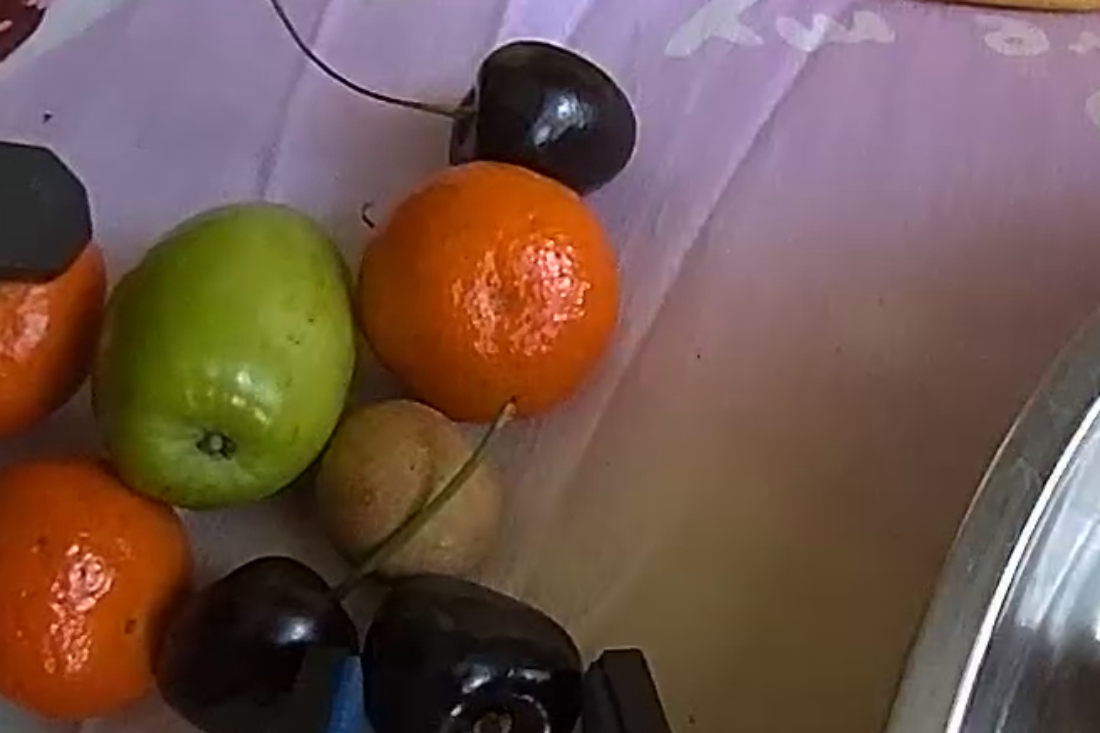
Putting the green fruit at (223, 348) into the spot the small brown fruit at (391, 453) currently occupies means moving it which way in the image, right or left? Right.
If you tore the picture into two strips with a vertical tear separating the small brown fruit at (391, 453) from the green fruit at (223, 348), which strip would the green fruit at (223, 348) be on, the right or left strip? Left.
